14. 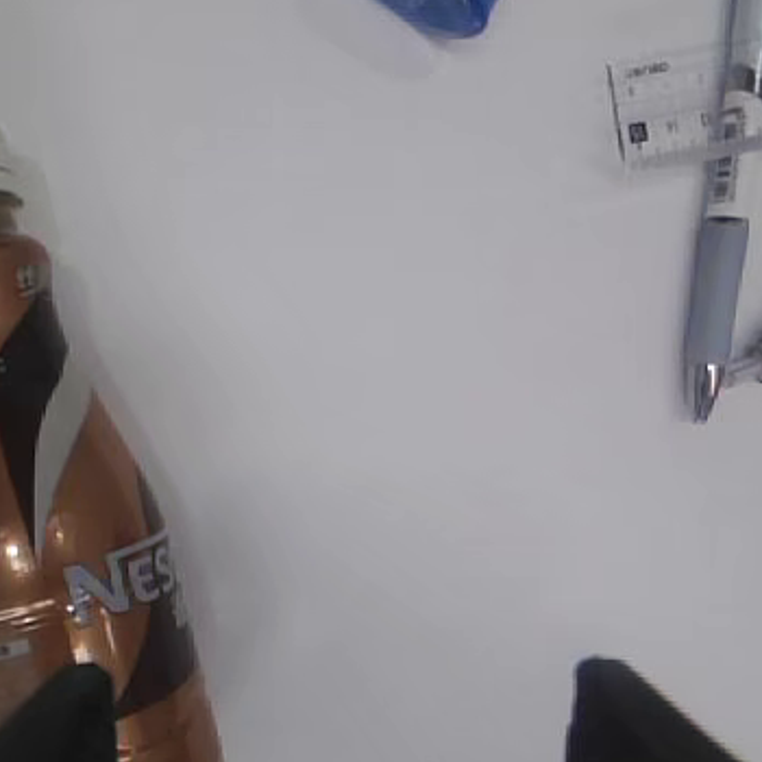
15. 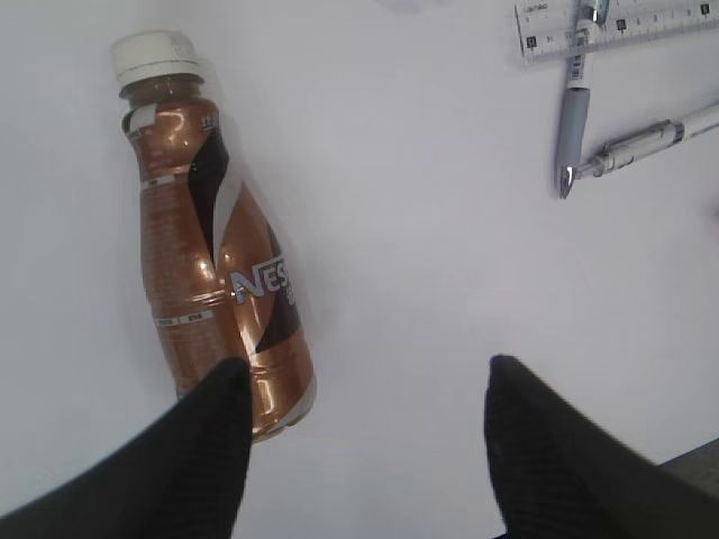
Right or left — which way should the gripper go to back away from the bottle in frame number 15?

Right.

